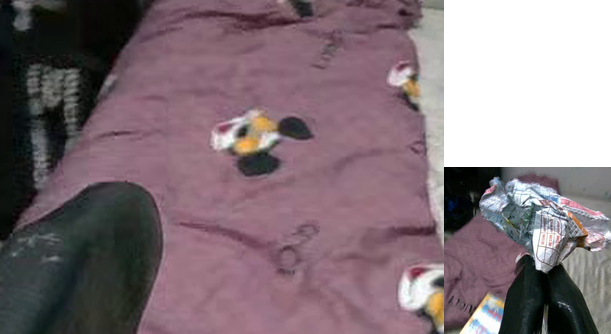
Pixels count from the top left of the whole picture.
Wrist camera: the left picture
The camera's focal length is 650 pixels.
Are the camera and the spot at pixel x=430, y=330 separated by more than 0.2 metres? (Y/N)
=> Y
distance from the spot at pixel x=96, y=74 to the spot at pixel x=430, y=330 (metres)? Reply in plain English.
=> In the real scene, the spot at pixel x=96, y=74 and the spot at pixel x=430, y=330 are separated by 0.765 metres, point to point.
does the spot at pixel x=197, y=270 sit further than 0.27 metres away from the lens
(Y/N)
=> Y
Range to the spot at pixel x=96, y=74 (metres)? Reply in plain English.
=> The estimated depth of the spot at pixel x=96, y=74 from the camera is 1.134 metres.
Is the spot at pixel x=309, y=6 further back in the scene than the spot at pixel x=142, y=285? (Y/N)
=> Y
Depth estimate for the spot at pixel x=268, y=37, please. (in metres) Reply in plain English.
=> From where the picture was taken, the spot at pixel x=268, y=37 is about 1.017 metres away.
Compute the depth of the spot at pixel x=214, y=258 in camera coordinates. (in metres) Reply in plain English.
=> Along the camera's viewing axis, the spot at pixel x=214, y=258 is 0.613 metres out.
